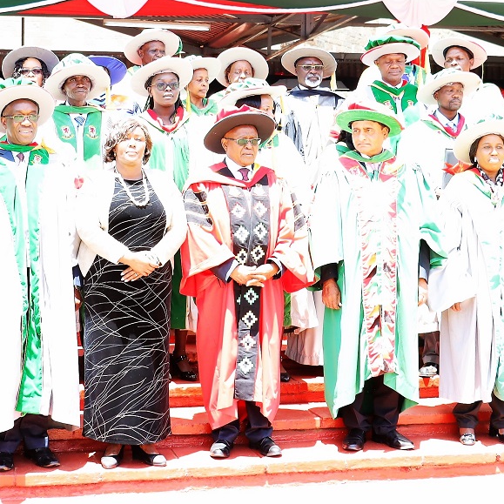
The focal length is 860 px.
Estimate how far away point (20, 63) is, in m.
6.234
